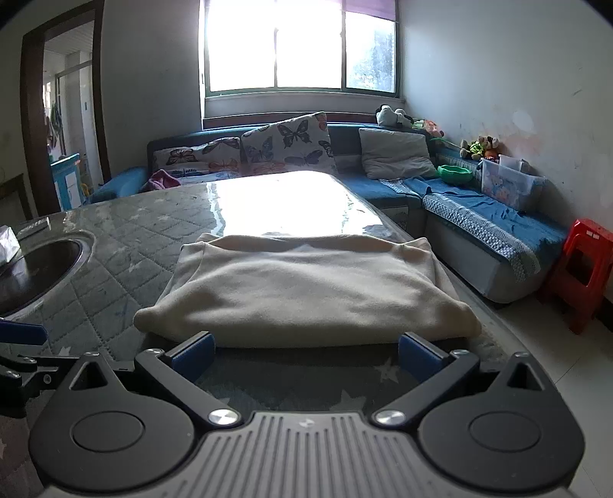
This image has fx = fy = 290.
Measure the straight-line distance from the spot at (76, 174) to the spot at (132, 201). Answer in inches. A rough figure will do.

128 in

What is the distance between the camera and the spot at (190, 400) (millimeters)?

62 mm

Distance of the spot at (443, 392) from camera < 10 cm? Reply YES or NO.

YES

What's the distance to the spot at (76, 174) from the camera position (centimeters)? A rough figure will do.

252 cm

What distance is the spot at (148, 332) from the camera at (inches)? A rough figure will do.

9 in

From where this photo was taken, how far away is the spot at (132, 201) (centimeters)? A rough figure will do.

57 cm

